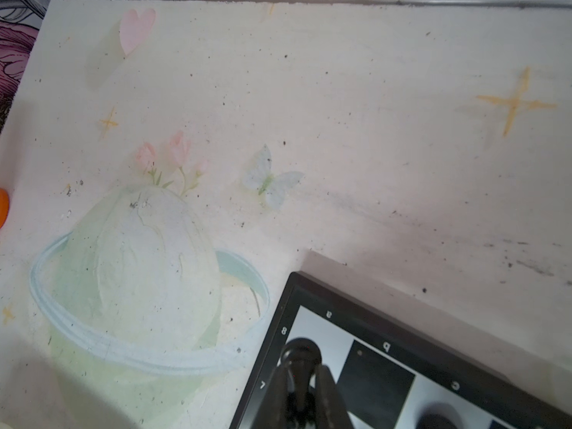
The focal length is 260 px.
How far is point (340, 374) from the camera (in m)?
0.133
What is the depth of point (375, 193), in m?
0.157
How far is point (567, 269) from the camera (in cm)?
12.1
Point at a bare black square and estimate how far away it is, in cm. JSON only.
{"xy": [375, 383], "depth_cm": 12.7}
